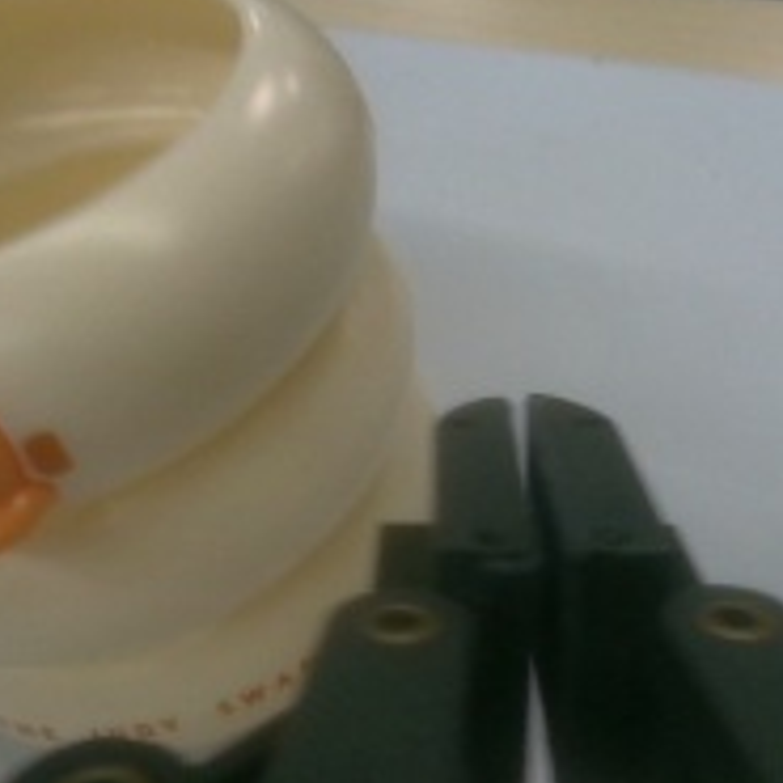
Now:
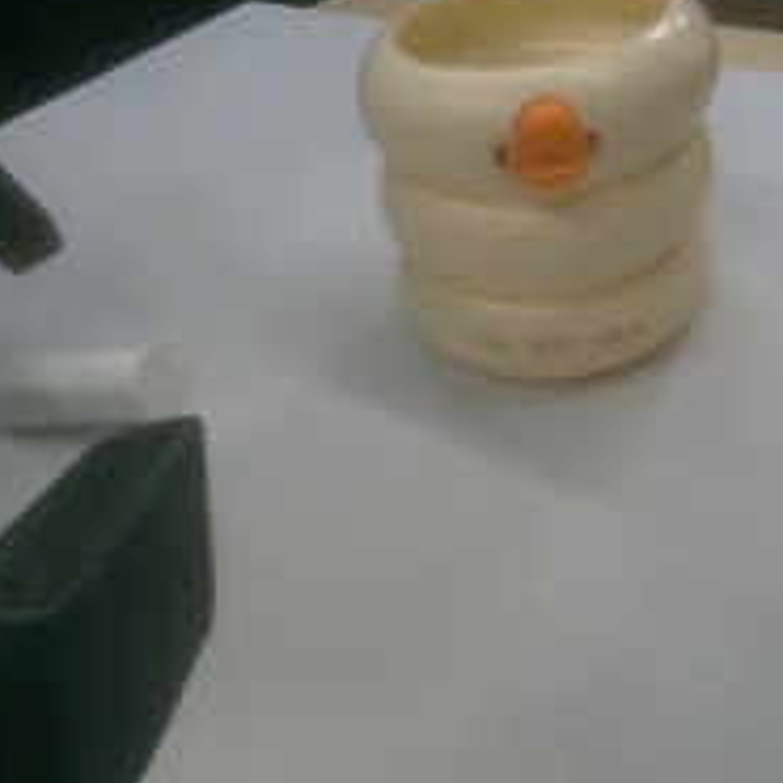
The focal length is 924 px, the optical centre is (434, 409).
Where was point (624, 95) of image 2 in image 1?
[109, 335]
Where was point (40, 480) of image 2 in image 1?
out of view
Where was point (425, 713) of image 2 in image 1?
out of view
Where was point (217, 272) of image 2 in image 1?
out of view
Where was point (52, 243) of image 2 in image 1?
out of view
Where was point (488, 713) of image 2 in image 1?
out of view
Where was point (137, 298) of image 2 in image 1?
out of view
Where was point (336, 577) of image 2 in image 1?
out of view
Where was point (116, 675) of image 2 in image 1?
on the gripper
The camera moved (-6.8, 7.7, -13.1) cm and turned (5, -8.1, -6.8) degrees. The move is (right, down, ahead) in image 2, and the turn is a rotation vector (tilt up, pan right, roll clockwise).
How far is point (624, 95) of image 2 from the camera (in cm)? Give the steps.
Match in image 1: (109, 335)
Lens distortion: small
With the camera's turn undone = (109, 335) rotated by (-5, 8.1, 6.8) degrees = (256, 388)
Shift in x = 256 − 624 = -368 px
Pixels from centre = 256 − 434 = -178 px
Depth = (focal length × move right − pixels from centre × move ahead) ÷ shift = (924 × (-6.8) − (-178) × (-13.1)) ÷ (-368) = (-6283.2 − 2331.8) ÷ (-368) = -8615 ÷ (-368) = 23.4 cm
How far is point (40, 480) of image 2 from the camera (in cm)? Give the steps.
Match in image 1: out of view, so can't triangulate
Estimated depth ≈ 29.7 cm
